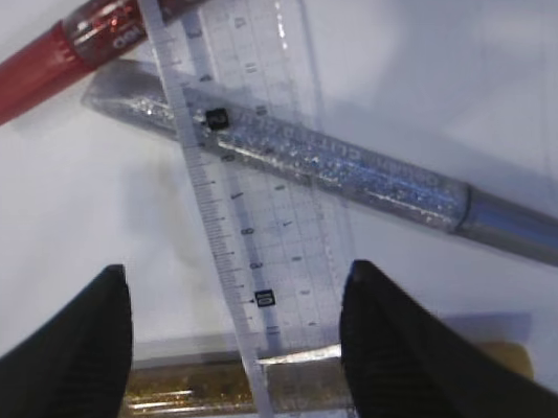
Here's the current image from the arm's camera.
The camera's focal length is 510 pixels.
With respect to the gripper tips, the lateral displacement of the silver tube is 25 millimetres left.
The gripper's vertical error to the silver tube, expressed in its own frame, is 39 millimetres up.
Depth-wise, along the approach, the silver tube lies in front of the fingers by 22 millimetres.
